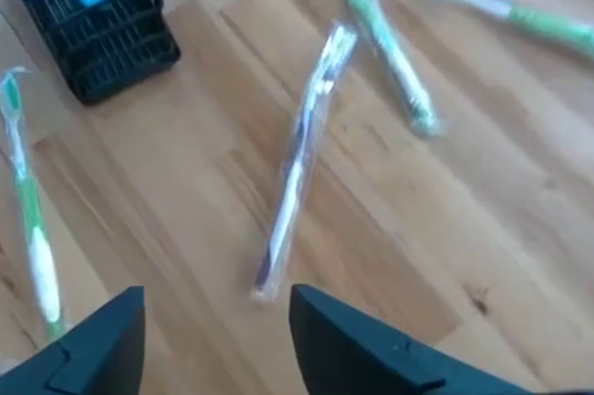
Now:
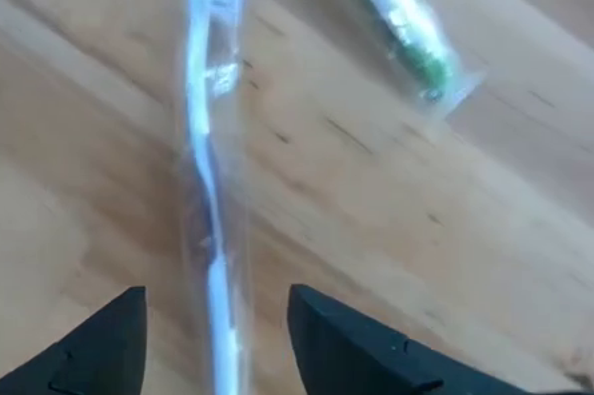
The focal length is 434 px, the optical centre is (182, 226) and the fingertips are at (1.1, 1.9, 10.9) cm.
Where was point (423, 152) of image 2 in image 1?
[413, 155]
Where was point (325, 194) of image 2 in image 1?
[359, 161]
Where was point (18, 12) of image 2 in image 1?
[242, 45]
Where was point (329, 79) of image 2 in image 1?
[373, 110]
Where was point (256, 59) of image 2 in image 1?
[341, 92]
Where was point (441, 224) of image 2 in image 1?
[416, 193]
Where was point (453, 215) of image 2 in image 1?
[423, 190]
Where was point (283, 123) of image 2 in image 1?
[348, 122]
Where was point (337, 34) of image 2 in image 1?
[381, 91]
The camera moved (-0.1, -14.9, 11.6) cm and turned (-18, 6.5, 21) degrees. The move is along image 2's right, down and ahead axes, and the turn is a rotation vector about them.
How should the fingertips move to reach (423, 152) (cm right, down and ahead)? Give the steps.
In image 1: (413, 155)
Lens distortion: small
Without the rotation = (413, 155) rotated by (18, -6.5, -21) degrees = (311, -67)
Parallax in y = -67 - 152 = -219 px
Pixels from centre = -67 - 226 = -293 px
Depth = (focal length × move down - pixels from centre × move ahead) / parallax = (434 × (-14.9) - (-293) × 11.6) / (-219) = (-6466.6 - (-3398.8)) / (-219) = -3067.8 / (-219) = 14.0 cm
Right of the camera = (x - centre x) × depth / focal length = (423 - 182) × 14.0 / 434 = 7.8 cm
Down from the camera = (y - centre y) × depth / focal length = (152 - 226) × 14.0 / 434 = -2.4 cm
From the fingertips = (right, down, depth) - fingertips = (7.8, -2.4, 14.0) - (1.1, 1.9, 10.9) = (6.7, -4.3, 3.1) cm
Is that point where the fingertips would close? no
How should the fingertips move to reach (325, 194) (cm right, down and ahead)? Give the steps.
In image 1: (359, 161)
Lens distortion: small
Without the rotation = (359, 161) rotated by (18, -6.5, -21) degrees = (259, -41)
Parallax in y = -41 - 194 = -235 px
Pixels from centre = -41 - 226 = -267 px
Depth = (focal length × move down - pixels from centre × move ahead) / parallax = (434 × (-14.9) - (-267) × 11.6) / (-235) = (-6466.6 - (-3097.2)) / (-235) = -3369.4 / (-235) = 14.3 cm
Right of the camera = (x - centre x) × depth / focal length = (325 - 182) × 14.3 / 434 = 4.7 cm
Down from the camera = (y - centre y) × depth / focal length = (194 - 226) × 14.3 / 434 = -1.1 cm
From the fingertips = (right, down, depth) - fingertips = (4.7, -1.1, 14.3) - (1.1, 1.9, 10.9) = (3.6, -3.0, 3.4) cm
Is that point where the fingertips would close? no
